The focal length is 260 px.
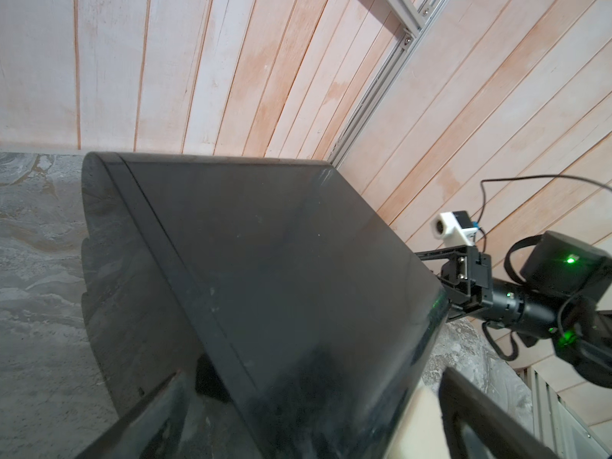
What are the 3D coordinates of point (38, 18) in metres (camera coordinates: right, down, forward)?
(-0.276, -0.204, 0.278)

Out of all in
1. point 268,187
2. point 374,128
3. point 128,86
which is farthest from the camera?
point 374,128

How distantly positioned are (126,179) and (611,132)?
761mm

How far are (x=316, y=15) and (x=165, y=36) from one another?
26.7 cm

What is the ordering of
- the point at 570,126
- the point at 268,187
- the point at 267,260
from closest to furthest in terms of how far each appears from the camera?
1. the point at 267,260
2. the point at 268,187
3. the point at 570,126

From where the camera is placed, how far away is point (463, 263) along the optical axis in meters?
0.297

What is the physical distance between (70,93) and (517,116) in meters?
0.789

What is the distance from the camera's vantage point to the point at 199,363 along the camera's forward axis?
0.091 m

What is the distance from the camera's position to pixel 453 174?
64.5 centimetres

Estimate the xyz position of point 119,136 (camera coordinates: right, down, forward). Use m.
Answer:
(-0.281, -0.131, 0.399)

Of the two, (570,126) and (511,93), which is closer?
(570,126)

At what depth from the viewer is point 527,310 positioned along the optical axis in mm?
290

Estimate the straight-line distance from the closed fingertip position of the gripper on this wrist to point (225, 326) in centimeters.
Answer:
3.8

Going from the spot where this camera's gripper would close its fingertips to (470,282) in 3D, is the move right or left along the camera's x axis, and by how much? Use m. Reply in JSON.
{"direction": "right", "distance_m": 0.183}

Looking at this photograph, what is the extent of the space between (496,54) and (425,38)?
16.3cm

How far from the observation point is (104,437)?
65 millimetres

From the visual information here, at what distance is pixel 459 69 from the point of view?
0.600 metres

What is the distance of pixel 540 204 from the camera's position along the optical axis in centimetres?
54.9

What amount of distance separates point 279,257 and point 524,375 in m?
0.755

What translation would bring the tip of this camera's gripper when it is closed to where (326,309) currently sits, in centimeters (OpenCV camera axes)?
(0.8, -1.3, 4.1)

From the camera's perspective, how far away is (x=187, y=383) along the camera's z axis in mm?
94

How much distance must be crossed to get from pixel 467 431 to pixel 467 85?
2.357 feet

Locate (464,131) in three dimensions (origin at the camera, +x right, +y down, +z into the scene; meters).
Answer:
(0.383, -0.220, 0.614)

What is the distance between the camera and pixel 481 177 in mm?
609

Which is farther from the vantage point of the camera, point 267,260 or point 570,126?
point 570,126

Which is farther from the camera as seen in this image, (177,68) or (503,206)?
(503,206)

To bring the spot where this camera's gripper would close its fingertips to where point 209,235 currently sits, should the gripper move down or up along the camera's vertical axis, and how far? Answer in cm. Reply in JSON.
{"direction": "up", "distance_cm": 5.0}
